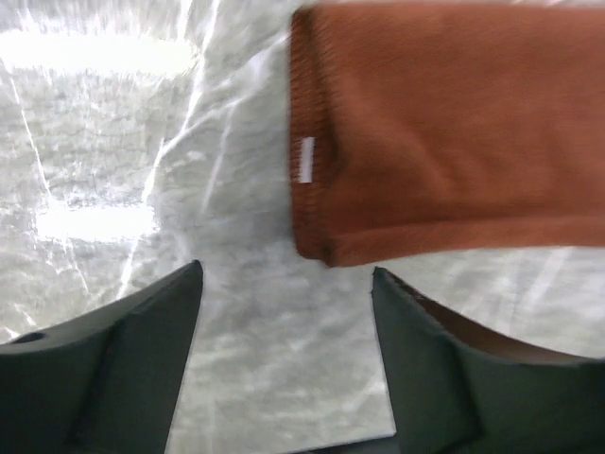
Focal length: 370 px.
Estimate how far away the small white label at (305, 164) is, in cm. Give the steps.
Physical size ≈ 2.4 cm
Endpoints: (304, 183), (307, 138)
Size in the image = √((307 − 304)² + (183 − 138)²) = 45 px
Depth = focal length × physical size / size in the image = 370 × 2.4 / 45 = 19.7 cm
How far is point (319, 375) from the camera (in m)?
0.26
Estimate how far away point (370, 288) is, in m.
0.24
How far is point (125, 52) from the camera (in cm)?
17.2
